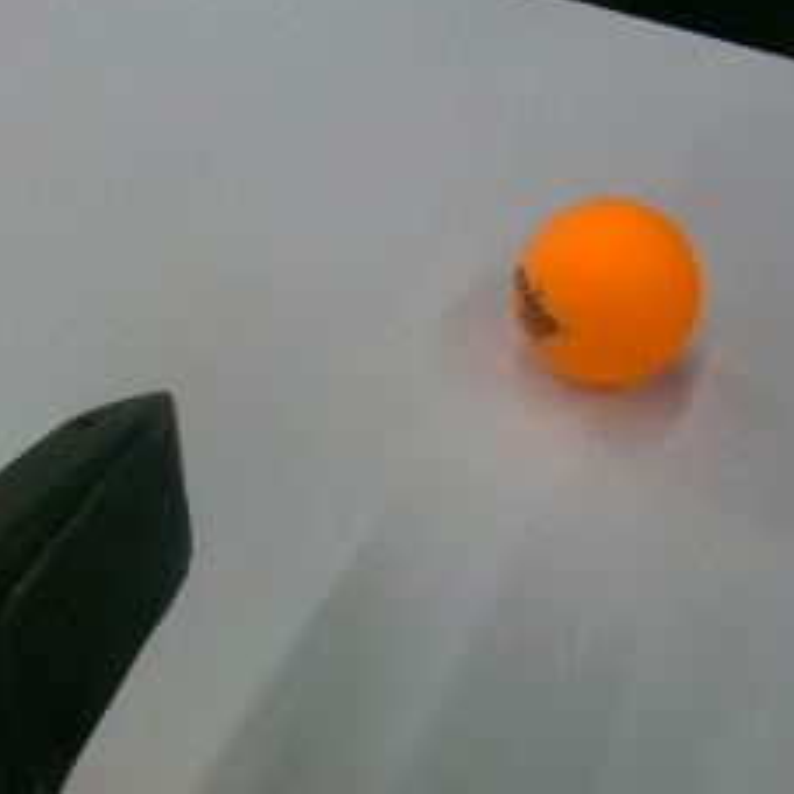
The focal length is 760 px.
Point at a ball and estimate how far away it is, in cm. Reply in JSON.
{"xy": [610, 288], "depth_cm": 14.9}
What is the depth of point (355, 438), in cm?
16.1
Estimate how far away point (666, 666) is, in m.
0.132
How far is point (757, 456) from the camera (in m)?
0.166
